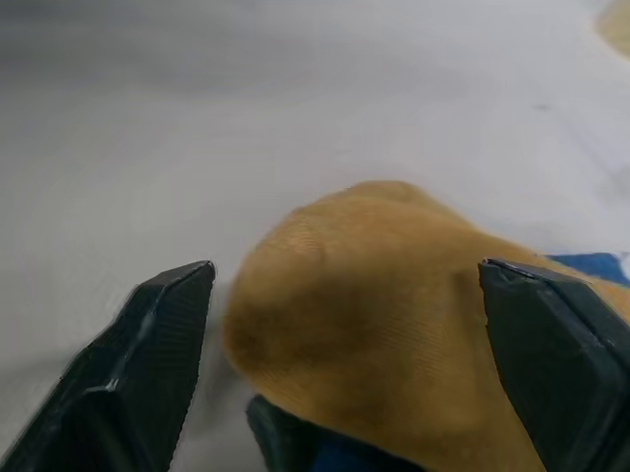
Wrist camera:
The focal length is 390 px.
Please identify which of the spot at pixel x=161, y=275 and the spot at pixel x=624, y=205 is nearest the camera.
The spot at pixel x=161, y=275

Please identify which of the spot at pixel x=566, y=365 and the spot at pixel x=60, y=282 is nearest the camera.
The spot at pixel x=566, y=365

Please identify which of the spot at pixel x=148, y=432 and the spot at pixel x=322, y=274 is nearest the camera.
The spot at pixel x=148, y=432

